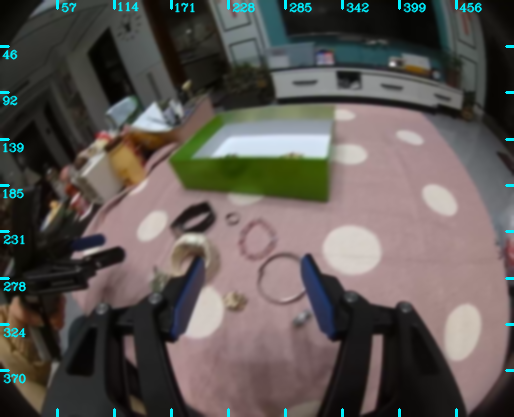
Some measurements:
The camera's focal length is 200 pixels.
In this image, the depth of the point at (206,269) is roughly 9in.
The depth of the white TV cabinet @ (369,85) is 51in.
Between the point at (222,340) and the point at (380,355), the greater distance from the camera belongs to the point at (222,340).
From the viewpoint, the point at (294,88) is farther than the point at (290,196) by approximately 51in.
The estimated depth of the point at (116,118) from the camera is 21in.
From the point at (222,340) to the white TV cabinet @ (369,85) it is 78in.
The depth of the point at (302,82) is 60in.
